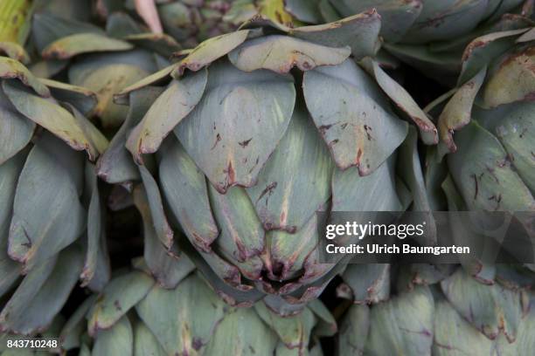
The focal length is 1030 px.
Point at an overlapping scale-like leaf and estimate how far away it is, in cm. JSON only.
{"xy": [44, 195], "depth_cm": 39.6}
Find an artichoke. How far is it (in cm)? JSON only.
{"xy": [267, 150], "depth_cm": 37.5}
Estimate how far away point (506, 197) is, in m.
0.393
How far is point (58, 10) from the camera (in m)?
0.490
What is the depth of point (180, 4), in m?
0.472
